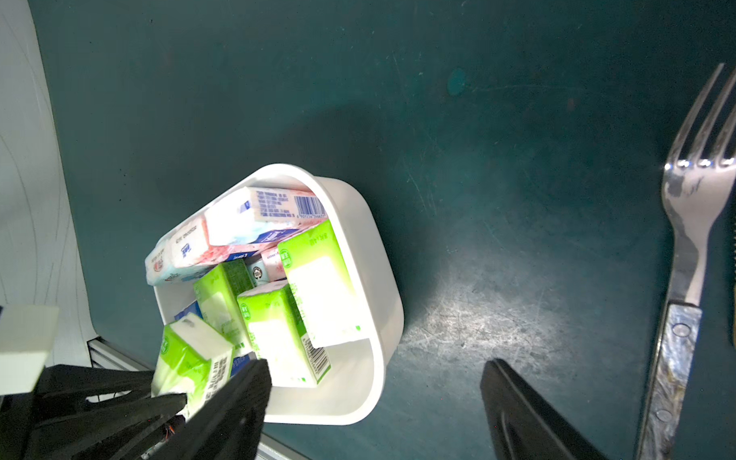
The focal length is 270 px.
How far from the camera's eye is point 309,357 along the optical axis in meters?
0.203

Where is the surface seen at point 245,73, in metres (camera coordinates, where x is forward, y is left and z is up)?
(0.266, 0.122, 0.145)

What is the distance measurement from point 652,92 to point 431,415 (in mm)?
240

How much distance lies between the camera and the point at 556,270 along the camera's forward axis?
6.67 inches

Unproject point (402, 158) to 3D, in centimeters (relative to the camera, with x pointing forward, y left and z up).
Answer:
(20.4, -2.6, 5.0)

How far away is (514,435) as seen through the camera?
0.081 m

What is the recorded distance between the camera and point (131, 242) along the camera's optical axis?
0.423 meters

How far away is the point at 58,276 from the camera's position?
537mm

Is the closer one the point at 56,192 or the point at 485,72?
the point at 485,72

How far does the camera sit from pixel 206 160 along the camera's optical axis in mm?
310

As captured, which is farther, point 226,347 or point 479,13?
point 226,347

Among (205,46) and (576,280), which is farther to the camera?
(205,46)

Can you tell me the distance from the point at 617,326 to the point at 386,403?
176mm

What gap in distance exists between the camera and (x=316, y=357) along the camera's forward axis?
21.0 centimetres

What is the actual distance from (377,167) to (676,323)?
192 millimetres

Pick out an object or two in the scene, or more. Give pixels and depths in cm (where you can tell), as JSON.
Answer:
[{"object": "light green packet", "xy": [189, 357], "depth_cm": 20.7}, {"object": "box", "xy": [376, 257], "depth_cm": 19.1}, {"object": "fork", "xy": [694, 222]}]

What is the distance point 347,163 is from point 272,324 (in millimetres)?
132

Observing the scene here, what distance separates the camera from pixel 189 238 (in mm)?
208
